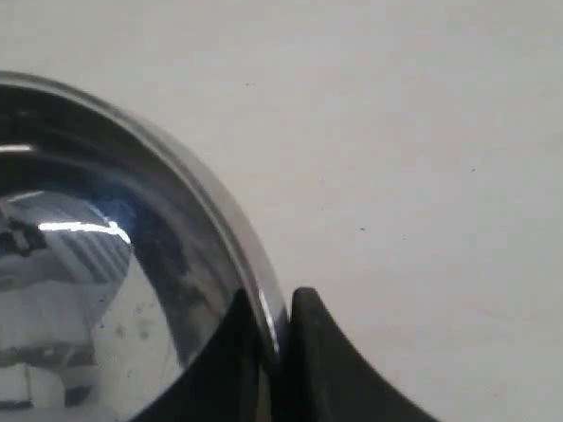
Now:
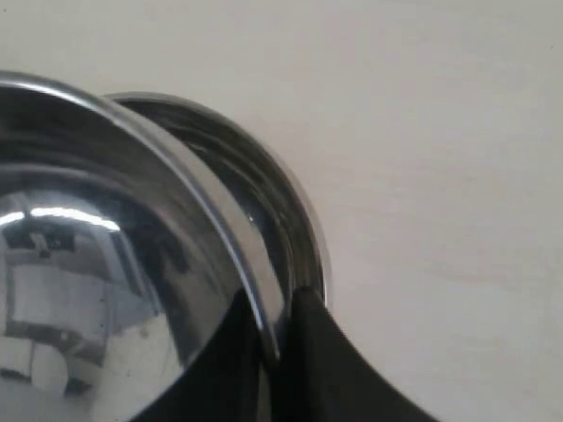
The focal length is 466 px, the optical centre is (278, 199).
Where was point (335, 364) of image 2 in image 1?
on the gripper
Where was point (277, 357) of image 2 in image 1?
on the gripper
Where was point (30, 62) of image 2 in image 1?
out of view
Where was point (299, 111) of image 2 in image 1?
out of view
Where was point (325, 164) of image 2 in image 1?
out of view
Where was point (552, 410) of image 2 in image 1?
out of view
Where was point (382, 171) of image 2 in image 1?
out of view
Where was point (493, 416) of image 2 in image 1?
out of view
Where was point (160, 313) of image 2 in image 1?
moved
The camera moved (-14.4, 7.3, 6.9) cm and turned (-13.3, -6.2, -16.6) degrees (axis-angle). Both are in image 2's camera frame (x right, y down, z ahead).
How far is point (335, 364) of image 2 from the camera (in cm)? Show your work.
In image 1: it moves with the camera, so can't triangulate
Depth ≈ 8.2 cm
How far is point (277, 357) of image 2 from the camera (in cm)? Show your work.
In image 1: it moves with the camera, so can't triangulate
Depth ≈ 9.4 cm
